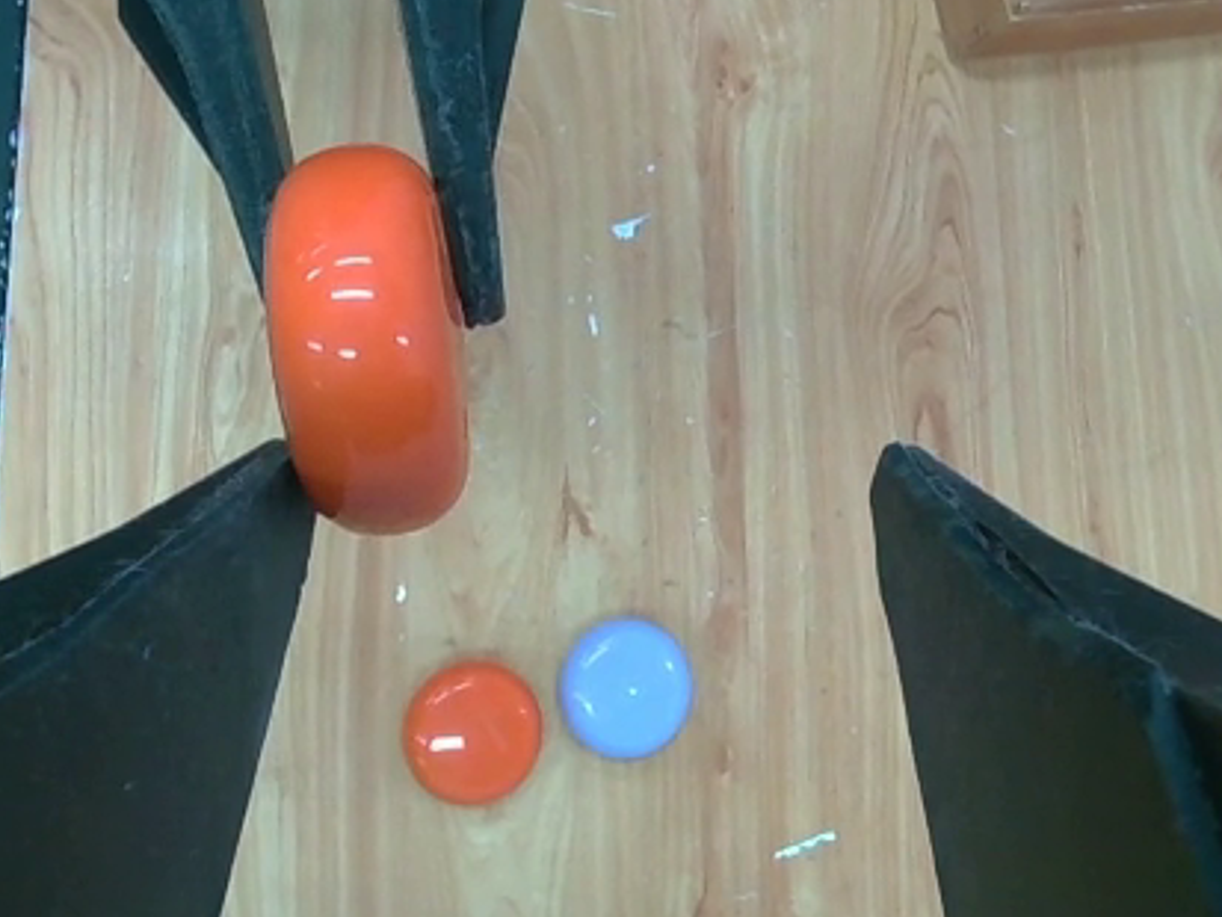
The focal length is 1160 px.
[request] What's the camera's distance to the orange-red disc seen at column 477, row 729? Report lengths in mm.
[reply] 402 mm
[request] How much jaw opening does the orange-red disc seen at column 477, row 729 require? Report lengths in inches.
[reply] 1.9 in
